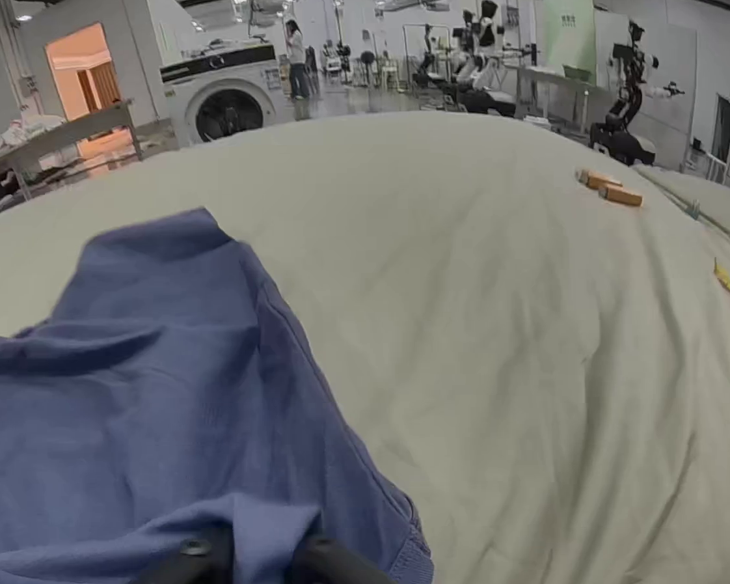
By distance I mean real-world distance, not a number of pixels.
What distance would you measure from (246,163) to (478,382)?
18.90 inches

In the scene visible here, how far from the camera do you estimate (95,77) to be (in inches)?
190.82

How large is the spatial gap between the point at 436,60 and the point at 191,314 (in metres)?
8.575

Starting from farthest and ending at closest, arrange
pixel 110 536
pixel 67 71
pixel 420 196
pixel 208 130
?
1. pixel 67 71
2. pixel 208 130
3. pixel 420 196
4. pixel 110 536

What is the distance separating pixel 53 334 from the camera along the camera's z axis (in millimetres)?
175

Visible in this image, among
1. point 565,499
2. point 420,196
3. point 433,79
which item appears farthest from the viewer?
point 433,79

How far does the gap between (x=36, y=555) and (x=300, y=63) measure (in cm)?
757.8

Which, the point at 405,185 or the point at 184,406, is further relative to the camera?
the point at 405,185

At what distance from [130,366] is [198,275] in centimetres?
8.5

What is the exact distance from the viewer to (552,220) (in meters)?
0.354

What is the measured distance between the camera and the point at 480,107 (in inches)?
165.17

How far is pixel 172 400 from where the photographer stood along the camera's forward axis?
154 millimetres

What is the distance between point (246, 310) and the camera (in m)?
0.211

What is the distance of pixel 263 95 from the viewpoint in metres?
1.714

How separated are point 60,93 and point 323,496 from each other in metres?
7.678

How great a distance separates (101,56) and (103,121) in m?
5.651

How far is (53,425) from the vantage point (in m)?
0.142

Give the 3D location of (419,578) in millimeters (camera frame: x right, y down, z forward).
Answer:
(23, 86, 92)

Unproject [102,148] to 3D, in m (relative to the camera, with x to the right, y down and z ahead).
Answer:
(-4.081, -2.625, 4.824)

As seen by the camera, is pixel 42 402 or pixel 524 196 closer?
pixel 42 402

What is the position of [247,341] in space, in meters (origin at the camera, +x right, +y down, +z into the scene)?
(-0.063, 0.026, 0.190)

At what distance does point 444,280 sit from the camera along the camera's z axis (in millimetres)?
256

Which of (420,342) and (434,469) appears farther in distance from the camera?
(420,342)
